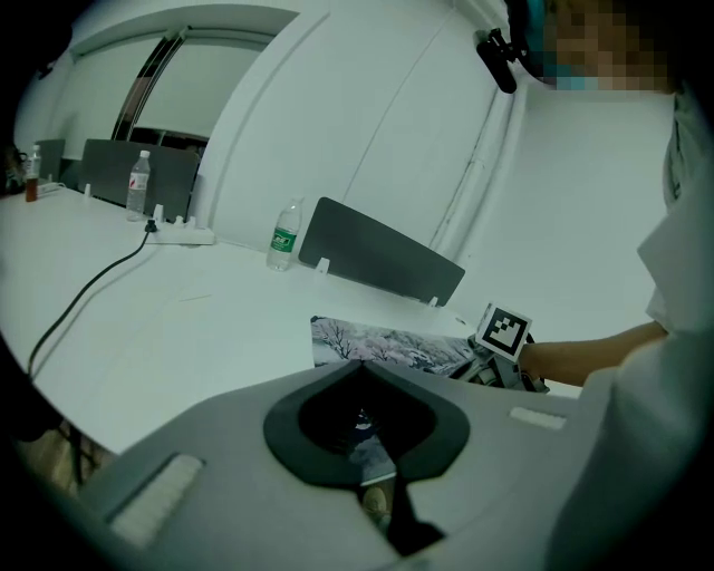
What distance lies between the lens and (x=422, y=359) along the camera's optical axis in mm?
371

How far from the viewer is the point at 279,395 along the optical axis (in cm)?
6.0

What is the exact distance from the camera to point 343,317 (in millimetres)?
406

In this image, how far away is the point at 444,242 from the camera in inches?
29.88

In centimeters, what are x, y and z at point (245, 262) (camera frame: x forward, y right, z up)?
(42.8, -32.4, 5.0)

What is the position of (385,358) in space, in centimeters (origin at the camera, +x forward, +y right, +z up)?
(32.6, 5.4, -16.2)

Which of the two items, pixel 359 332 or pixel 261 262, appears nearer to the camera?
pixel 359 332

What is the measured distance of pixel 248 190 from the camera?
0.512 meters

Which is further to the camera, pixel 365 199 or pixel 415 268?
pixel 415 268

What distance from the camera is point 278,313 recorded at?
0.310m

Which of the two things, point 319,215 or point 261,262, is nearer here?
point 261,262

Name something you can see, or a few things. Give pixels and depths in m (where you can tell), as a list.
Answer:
- dark divider panel [385, 262]: 0.668 m
- water bottle [286, 235]

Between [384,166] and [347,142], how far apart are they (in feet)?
0.589

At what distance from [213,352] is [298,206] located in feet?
1.297

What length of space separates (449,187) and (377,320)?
30.18 inches

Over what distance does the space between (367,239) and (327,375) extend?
1.839 feet

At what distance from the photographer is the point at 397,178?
65.8cm

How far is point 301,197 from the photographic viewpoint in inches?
16.75
